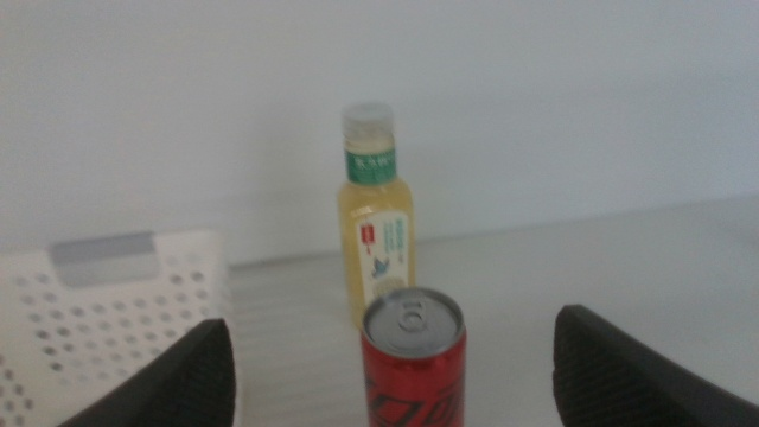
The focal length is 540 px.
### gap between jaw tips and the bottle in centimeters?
31.2 centimeters

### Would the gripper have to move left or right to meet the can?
right

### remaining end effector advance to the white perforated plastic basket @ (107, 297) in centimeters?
25.6 centimeters

